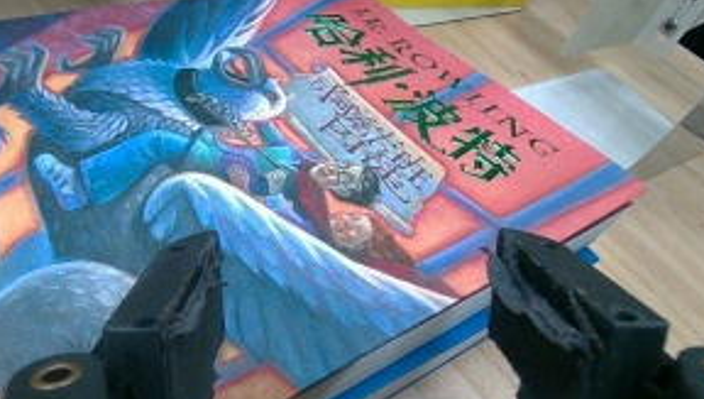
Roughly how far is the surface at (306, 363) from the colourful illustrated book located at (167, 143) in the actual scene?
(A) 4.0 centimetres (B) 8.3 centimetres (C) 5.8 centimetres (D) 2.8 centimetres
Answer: B
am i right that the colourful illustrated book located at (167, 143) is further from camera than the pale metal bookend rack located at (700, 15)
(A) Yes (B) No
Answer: B
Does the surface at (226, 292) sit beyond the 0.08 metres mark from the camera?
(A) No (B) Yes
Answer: B
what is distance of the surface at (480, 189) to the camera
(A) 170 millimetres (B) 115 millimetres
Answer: A
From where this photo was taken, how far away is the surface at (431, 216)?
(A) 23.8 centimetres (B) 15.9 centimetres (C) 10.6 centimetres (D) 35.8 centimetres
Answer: B
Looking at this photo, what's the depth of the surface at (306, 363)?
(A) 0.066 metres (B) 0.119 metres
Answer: B
